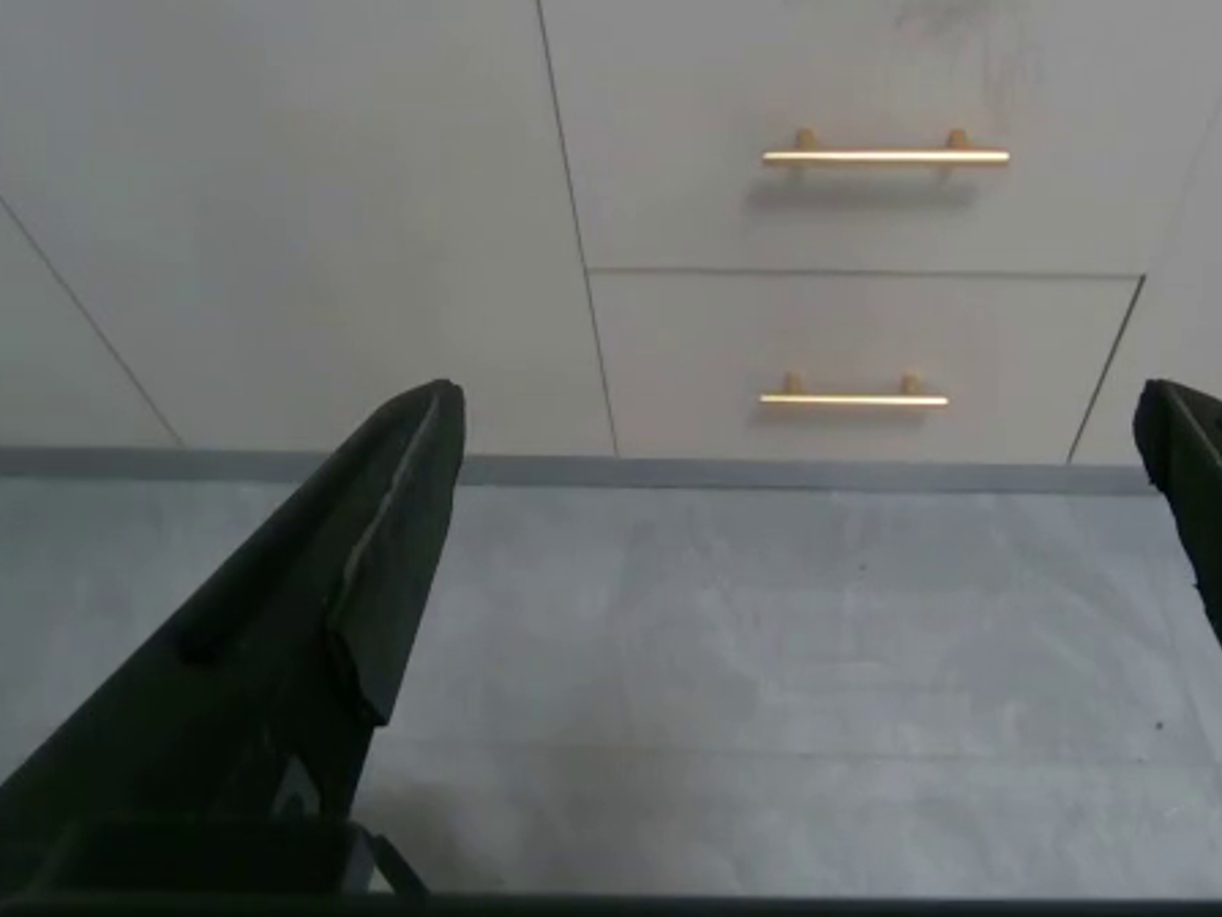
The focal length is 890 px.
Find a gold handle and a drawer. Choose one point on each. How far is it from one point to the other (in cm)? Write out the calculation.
Gold handle: at (808, 154), depth ≈ 57.0 cm
Drawer: at (1046, 47), depth ≈ 51.7 cm
Difference across the image ≈ 14.2 cm
Depth difference = 57.0 - 51.7 = 5.3 cm
Total distance = √(difference across the image² + depth difference²) = √(14.2² + 5.3²) = 15.2 cm
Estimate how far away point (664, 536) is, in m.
0.819
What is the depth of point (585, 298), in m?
0.683
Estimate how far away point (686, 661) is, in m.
0.741
